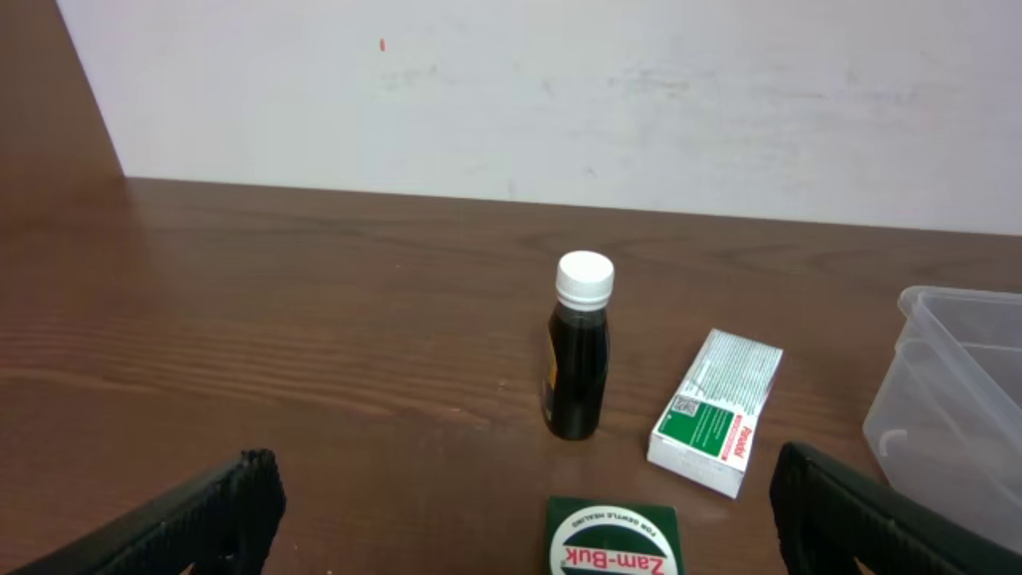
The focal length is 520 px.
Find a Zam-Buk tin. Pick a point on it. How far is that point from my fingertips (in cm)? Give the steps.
Where the fingertips would meet: at (509, 472), depth ≈ 9.5 cm
Zam-Buk tin: at (609, 542), depth ≈ 23.3 cm
Forward = object depth - fingertip depth = 23.3 - 9.5 = 13.8 cm
Right of the fingertips ≈ 4.4 cm
Down from the fingertips ≈ 8.1 cm
Distance = √(forward² + right² + down²) = √(13.8² + 4.4² + 8.1²) = 16.6 cm
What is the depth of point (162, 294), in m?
0.435
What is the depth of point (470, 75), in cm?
54.6
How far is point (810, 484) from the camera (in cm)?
8.3
